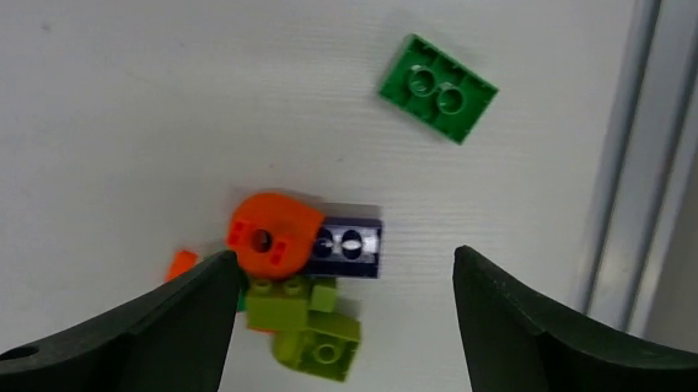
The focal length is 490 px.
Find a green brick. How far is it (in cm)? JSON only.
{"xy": [277, 306], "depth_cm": 25.0}
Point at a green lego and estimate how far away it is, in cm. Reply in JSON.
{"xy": [427, 82], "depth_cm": 22.7}
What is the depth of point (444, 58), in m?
0.22
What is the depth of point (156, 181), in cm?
25.5
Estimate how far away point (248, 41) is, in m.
0.23
